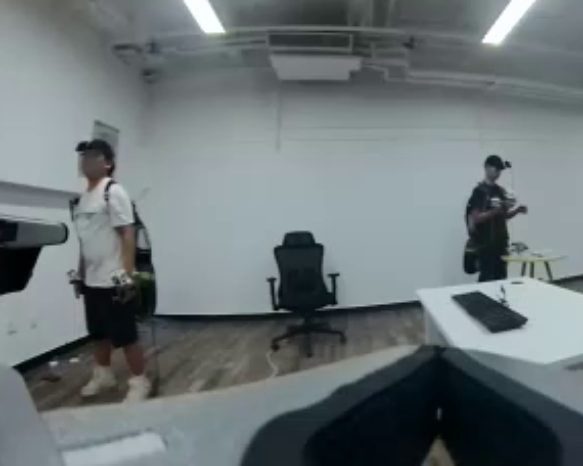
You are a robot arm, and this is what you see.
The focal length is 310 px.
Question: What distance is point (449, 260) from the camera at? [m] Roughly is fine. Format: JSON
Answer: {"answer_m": 3.4}

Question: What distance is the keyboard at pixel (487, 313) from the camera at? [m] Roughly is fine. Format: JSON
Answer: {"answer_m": 0.9}

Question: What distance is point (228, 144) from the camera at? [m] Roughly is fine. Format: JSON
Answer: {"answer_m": 3.9}

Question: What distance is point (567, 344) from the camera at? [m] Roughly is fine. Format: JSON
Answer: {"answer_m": 0.5}

